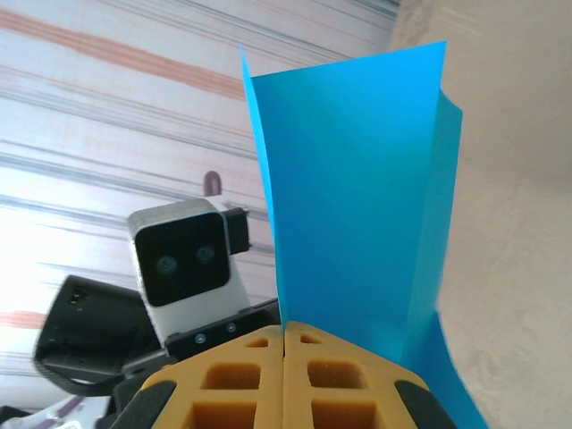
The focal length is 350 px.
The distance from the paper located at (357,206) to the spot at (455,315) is 0.322 metres.
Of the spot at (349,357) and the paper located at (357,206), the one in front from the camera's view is the spot at (349,357).
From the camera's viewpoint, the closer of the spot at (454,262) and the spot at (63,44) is the spot at (454,262).
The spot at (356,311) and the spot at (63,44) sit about 0.676 metres from each other.
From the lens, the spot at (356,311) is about 0.109 metres away.
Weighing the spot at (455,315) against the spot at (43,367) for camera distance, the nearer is the spot at (43,367).
